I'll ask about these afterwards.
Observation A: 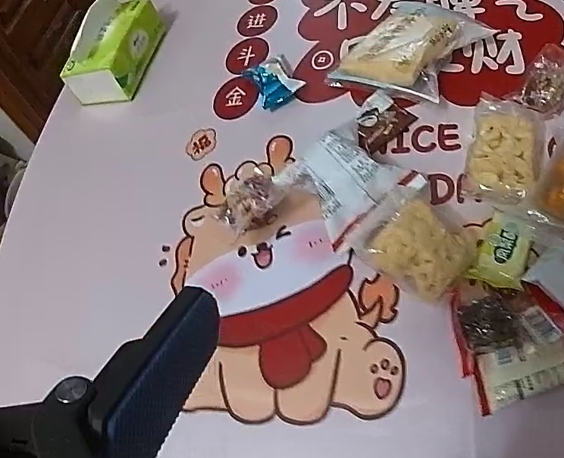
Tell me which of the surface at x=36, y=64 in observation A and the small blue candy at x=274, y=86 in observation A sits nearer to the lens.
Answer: small blue candy at x=274, y=86 in observation A
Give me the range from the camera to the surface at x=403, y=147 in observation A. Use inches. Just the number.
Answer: 16.4
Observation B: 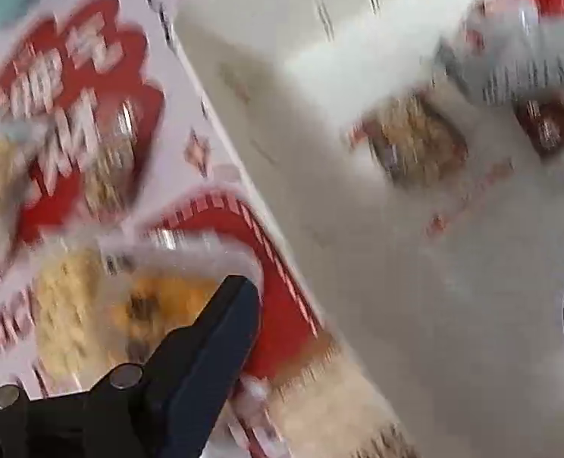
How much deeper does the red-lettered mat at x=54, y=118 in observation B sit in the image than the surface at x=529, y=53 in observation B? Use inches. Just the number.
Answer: 7.2
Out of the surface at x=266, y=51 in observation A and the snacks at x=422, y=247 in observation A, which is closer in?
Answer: snacks at x=422, y=247 in observation A
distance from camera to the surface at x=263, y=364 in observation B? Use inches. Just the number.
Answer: 9.6
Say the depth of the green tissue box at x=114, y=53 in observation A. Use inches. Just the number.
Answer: 20.1
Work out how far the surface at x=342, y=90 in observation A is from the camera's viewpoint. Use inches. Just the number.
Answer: 18.4
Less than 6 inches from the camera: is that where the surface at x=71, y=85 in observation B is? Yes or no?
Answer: no
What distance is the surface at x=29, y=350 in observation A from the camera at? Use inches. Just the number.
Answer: 17.4
